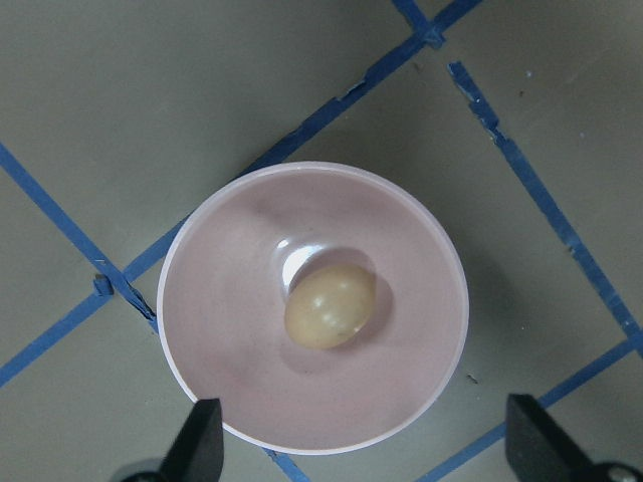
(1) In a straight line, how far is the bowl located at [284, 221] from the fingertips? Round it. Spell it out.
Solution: Fourteen centimetres
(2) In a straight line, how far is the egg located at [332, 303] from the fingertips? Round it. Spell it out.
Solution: Nine centimetres
